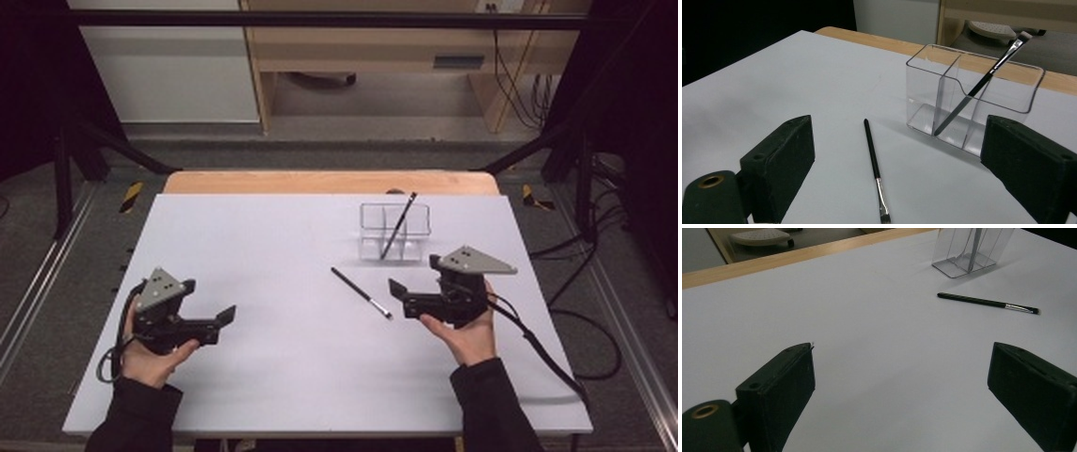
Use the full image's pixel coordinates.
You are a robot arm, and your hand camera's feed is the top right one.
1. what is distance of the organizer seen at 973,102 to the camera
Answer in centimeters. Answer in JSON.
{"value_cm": 20.3}
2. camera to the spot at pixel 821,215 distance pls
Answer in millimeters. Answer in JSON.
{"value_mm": 216}
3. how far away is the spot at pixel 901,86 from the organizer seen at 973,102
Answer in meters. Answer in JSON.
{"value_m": 0.174}
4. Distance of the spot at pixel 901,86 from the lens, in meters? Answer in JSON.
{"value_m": 0.366}
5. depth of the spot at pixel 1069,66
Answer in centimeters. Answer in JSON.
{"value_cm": 136.8}
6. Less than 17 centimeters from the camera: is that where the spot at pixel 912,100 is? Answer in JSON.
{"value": false}
